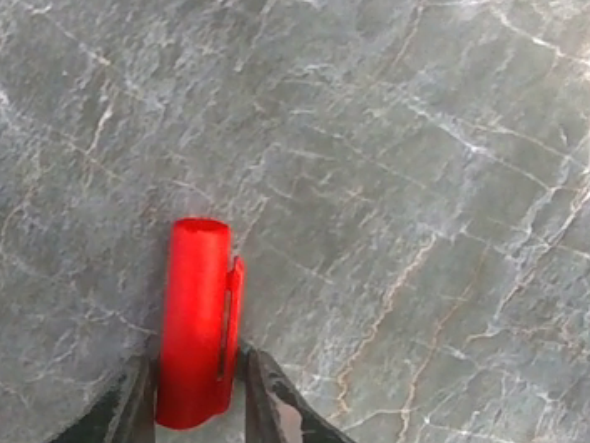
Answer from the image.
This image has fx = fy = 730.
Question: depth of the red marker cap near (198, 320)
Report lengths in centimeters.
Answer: 14cm.

